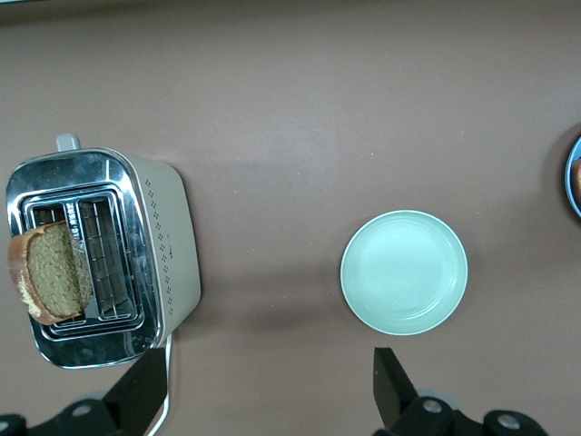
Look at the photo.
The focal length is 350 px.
From the camera's view, compared with the bread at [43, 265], is the blue plate at [404, 265] right or left?
[1] left
[2] right
Answer: 2
The blue plate at [404, 265] is fixed. To meet it, should the bread go farther from the camera or closer to the camera? Select one of those two.
[1] farther
[2] closer
Answer: 1
